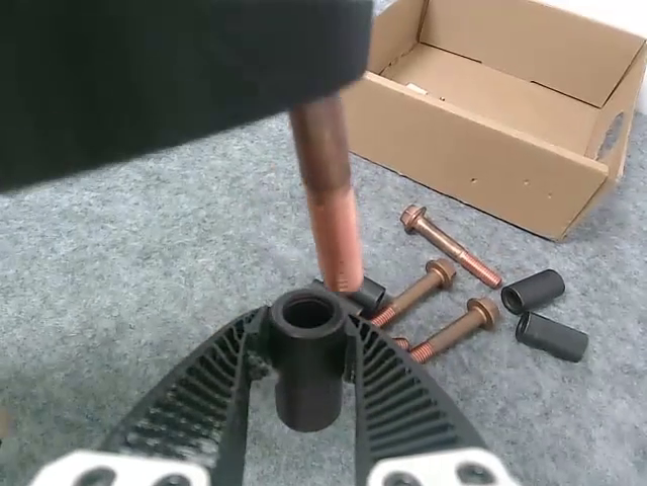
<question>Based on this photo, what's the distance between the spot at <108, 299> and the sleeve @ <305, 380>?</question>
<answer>Approximately 185 millimeters.</answer>
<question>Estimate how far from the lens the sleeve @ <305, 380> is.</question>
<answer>Approximately 122 millimeters.</answer>
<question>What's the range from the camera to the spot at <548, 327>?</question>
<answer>Roughly 257 millimeters.</answer>
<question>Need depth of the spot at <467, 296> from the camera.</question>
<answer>283 millimeters or so.</answer>
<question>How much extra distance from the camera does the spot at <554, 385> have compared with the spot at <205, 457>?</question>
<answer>174 millimeters.</answer>
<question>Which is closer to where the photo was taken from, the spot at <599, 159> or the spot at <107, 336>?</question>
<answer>That's the spot at <107, 336>.</answer>
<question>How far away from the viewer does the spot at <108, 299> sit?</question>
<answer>262 millimeters or so.</answer>
